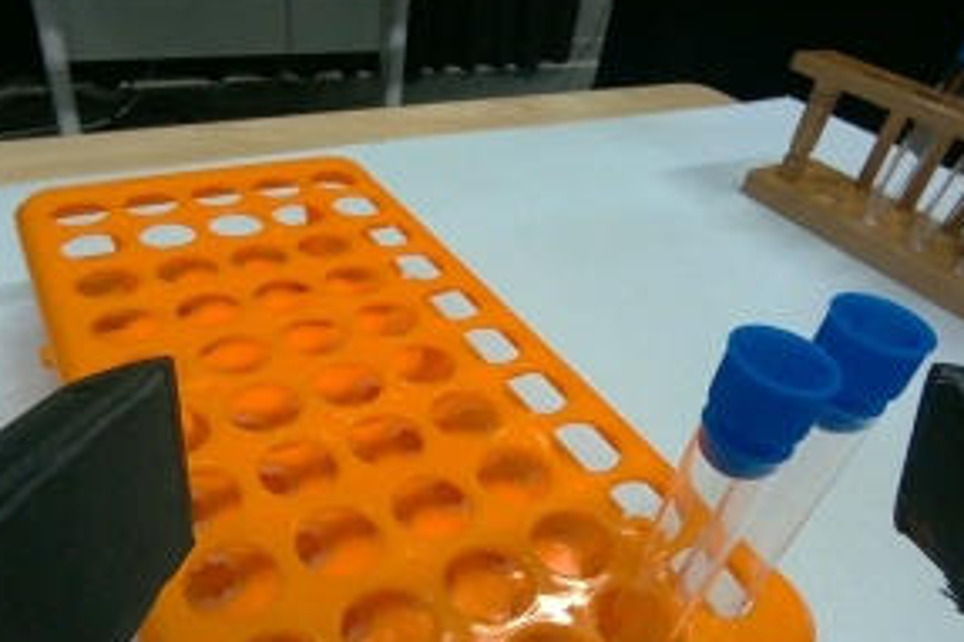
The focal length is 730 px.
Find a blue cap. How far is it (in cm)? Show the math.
Pixel: (777, 378)
Endpoints: (740, 475), (794, 334)
Span in the image = sqrt((794 - 740)**2 + (475 - 334)**2) = 151 px
True span ~ 2.3 cm
Distance from the camera = focal length * true span / span in the image = 730 * 2.3 / 151 = 11.1 cm
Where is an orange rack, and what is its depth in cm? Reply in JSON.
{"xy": [418, 465], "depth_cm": 17.2}
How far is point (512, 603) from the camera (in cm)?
14.9
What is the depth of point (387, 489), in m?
0.165
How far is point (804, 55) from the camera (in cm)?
40.3
